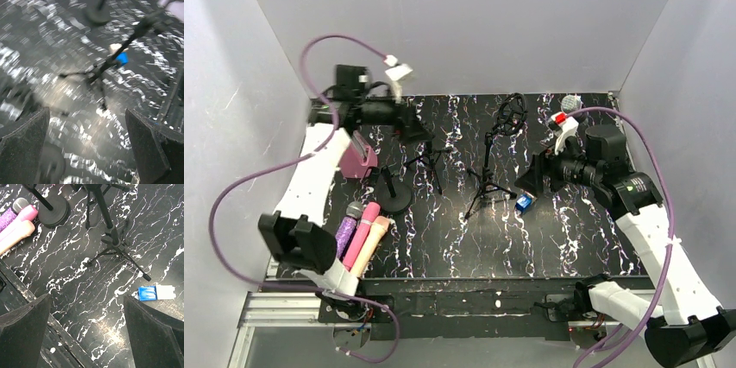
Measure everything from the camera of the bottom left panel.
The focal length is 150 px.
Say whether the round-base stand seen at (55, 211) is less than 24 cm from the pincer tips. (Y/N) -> N
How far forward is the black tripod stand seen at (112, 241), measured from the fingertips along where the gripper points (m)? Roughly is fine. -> 0.17 m
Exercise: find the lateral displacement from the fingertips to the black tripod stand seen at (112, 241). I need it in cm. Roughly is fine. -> right: 5 cm
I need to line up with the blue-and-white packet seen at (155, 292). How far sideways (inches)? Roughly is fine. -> right: 6 in
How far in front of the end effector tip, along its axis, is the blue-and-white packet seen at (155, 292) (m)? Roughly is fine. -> 0.11 m
